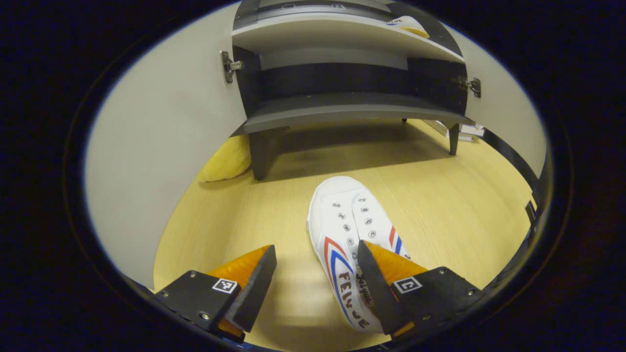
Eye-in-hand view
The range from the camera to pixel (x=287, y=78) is 35 cm.
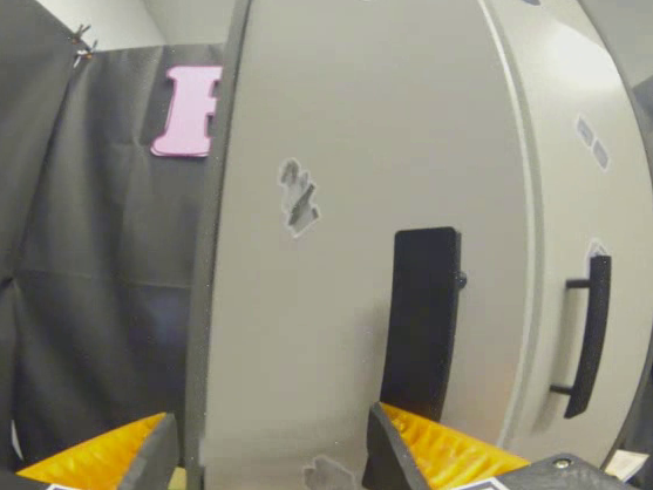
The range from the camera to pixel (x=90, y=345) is 86 cm.
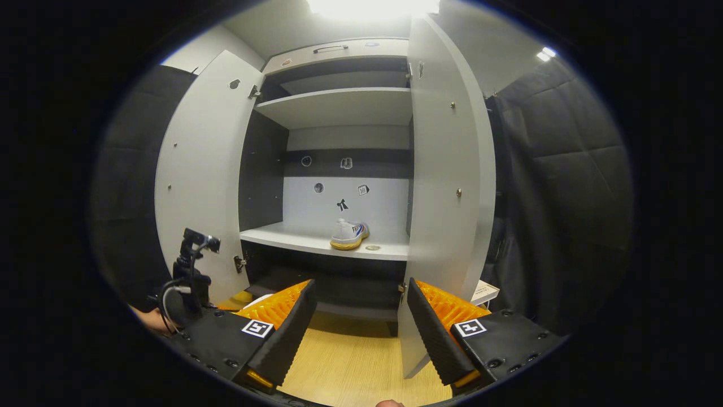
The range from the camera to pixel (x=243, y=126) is 39 cm.
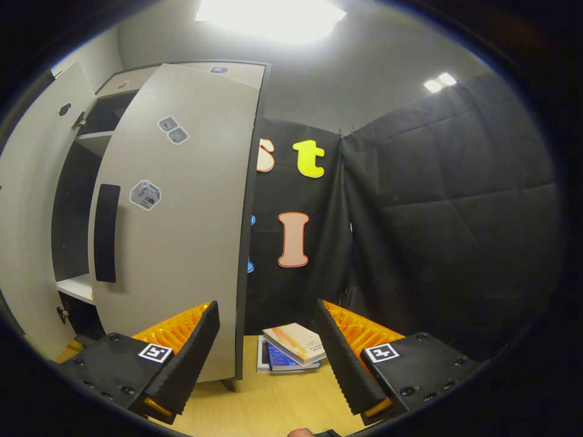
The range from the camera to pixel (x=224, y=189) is 32 cm.
